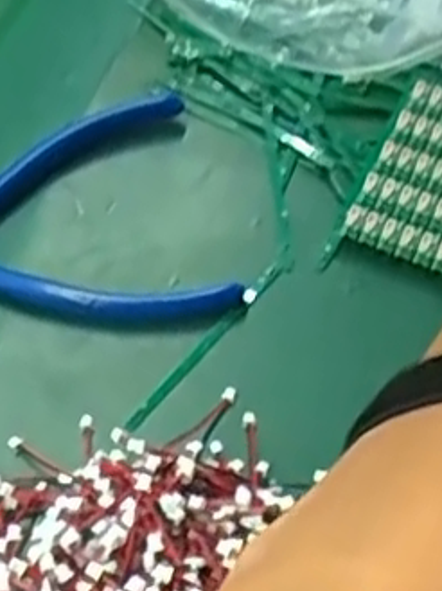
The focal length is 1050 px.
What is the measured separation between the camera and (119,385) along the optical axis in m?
0.383

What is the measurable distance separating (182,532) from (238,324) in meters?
0.101

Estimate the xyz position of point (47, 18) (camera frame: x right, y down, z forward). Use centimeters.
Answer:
(-7.8, -12.5, 48.1)

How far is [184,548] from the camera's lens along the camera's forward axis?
1.046ft

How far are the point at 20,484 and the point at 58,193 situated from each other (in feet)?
0.417

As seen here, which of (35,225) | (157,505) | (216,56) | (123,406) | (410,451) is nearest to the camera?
(410,451)

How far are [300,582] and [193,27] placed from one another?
1.051ft

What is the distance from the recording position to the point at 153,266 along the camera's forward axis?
0.415 m

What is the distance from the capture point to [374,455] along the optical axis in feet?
0.785

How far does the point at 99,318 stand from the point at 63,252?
1.40 inches

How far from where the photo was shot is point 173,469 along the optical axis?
333 millimetres

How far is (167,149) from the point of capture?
448 millimetres

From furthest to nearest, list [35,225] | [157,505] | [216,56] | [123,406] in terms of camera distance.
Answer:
[216,56] → [35,225] → [123,406] → [157,505]

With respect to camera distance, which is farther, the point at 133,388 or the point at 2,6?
the point at 2,6

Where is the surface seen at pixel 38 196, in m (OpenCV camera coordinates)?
(-0.073, -0.040, 0.427)

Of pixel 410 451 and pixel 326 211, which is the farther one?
pixel 326 211

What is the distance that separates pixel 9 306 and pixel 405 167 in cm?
16.5

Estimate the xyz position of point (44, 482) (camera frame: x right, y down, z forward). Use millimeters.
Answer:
(-59, 63, 357)

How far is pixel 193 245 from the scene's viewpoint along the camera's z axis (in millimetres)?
421

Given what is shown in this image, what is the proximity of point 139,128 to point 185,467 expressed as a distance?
17.3cm

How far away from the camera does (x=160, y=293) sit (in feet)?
1.316

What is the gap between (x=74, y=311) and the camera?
39.7 centimetres

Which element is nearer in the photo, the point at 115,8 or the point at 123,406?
the point at 123,406
